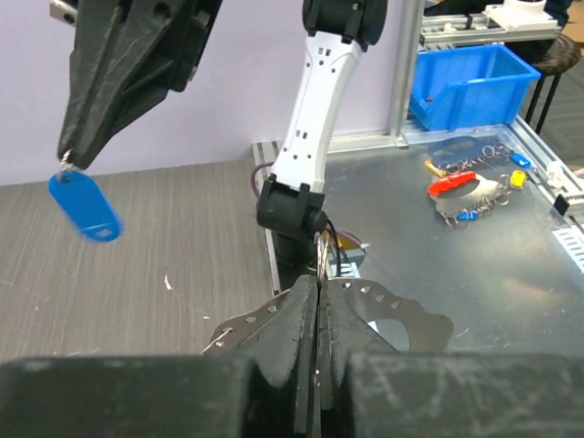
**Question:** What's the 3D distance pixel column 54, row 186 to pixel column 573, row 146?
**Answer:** 268.1 centimeters

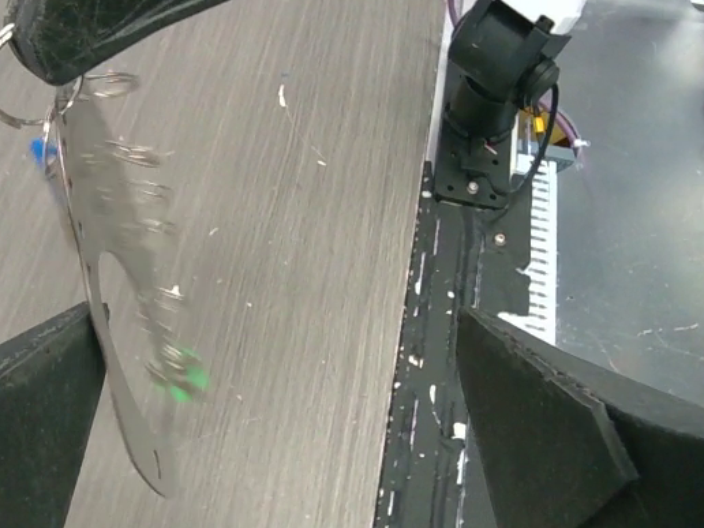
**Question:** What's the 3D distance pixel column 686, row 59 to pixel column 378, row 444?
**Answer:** 55.7 centimeters

